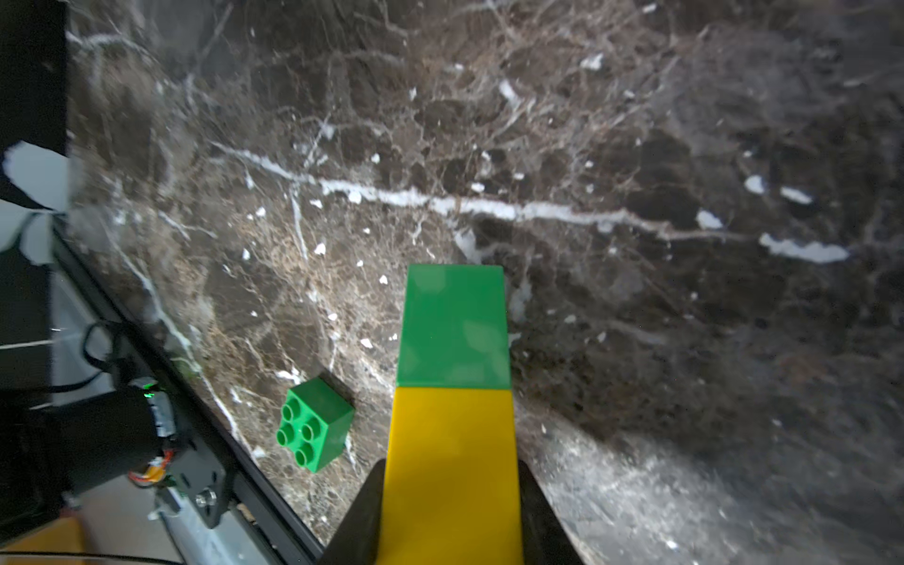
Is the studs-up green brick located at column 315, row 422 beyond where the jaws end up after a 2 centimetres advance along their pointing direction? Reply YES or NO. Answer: YES.
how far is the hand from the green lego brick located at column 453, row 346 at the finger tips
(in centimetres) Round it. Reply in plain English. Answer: The gap between the jaw tips and the green lego brick located at column 453, row 346 is about 4 centimetres.
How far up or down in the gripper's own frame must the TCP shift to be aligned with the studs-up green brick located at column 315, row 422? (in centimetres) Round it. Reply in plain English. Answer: The gripper's vertical error to the studs-up green brick located at column 315, row 422, expressed in its own frame, is 4 centimetres down.
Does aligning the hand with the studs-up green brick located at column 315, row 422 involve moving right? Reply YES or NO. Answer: NO.
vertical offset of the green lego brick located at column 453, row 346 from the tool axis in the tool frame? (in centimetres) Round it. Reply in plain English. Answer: The up/down move of the end effector in its own frame that lines it up with the green lego brick located at column 453, row 346 is 3 centimetres up.
